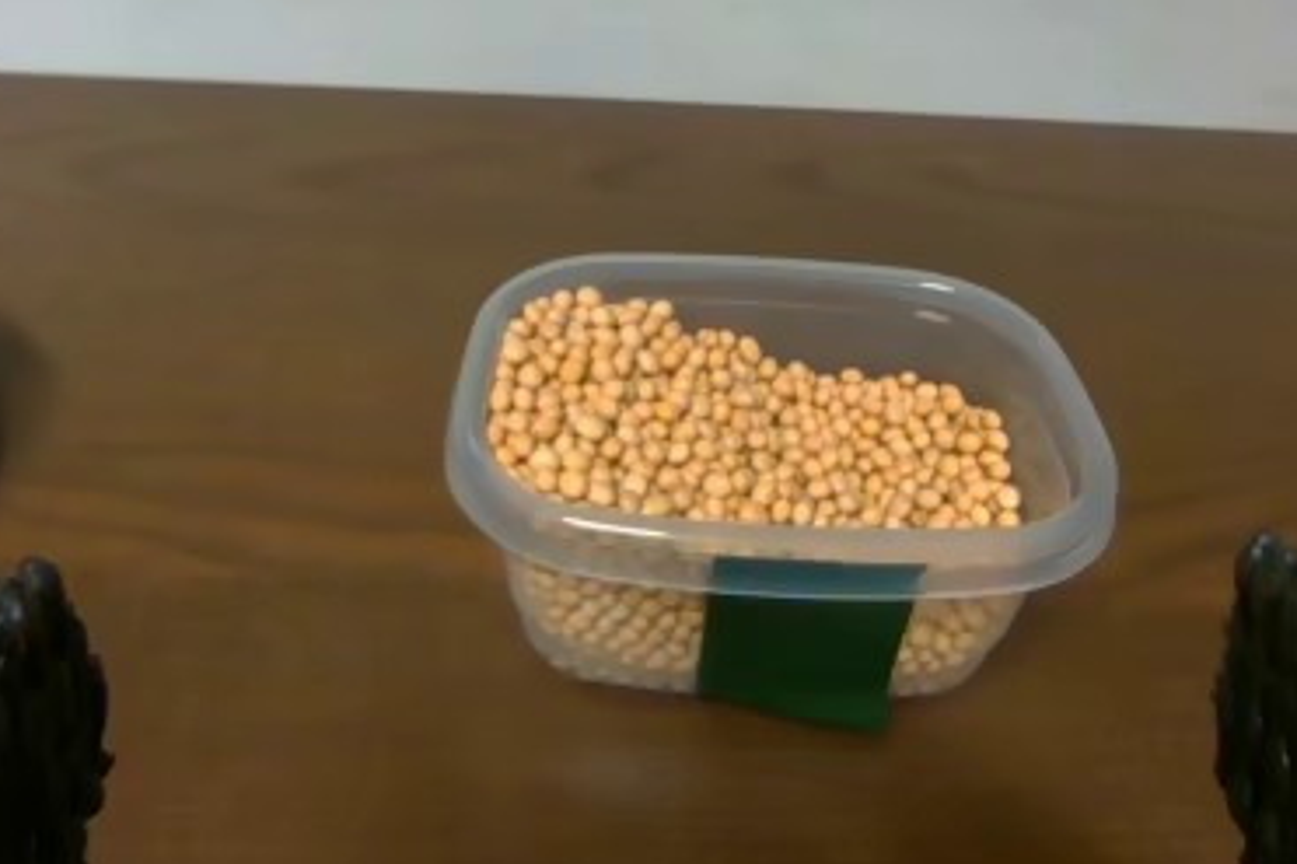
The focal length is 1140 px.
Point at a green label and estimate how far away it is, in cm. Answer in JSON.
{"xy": [798, 652], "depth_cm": 27.0}
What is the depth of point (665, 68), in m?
0.623
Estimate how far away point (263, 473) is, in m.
0.354
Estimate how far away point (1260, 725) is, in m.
0.091
